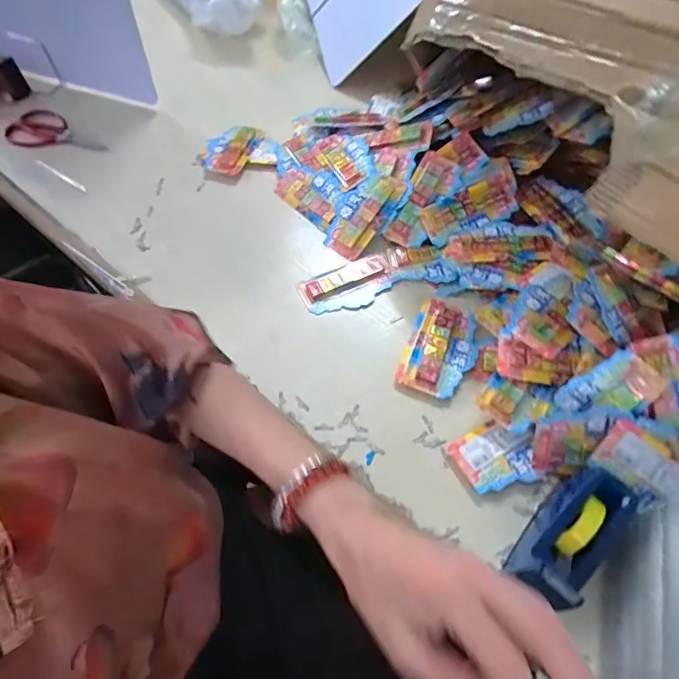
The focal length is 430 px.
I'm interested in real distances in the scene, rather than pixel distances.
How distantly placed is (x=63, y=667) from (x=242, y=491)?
0.40 metres

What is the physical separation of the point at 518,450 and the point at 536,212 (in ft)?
1.24

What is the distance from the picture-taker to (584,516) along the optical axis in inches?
15.55

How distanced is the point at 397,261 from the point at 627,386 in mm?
338

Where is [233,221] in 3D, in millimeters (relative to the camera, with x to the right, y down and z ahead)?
(-180, -199, 730)

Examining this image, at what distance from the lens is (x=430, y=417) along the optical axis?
1.739ft

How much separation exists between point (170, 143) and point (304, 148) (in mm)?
237

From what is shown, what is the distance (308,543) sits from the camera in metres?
0.59

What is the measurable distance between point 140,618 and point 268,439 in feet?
0.46

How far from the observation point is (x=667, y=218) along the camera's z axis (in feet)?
1.23

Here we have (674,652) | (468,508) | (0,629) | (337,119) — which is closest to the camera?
(0,629)

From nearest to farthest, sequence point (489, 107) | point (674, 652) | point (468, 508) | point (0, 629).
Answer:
point (0, 629)
point (674, 652)
point (468, 508)
point (489, 107)

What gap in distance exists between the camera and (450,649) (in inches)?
8.67

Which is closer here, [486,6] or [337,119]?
[486,6]

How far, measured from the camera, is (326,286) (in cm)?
62.9

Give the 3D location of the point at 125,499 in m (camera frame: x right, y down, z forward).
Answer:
(-0.122, 0.091, 0.245)

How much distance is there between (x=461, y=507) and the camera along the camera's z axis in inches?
18.67

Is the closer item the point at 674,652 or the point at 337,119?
the point at 674,652

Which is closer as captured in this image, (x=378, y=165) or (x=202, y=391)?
(x=202, y=391)

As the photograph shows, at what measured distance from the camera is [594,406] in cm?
47.0

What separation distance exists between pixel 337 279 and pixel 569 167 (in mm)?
378

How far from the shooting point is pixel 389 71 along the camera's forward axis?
93.4 centimetres

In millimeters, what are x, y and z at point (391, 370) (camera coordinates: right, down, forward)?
(67, 40, 555)
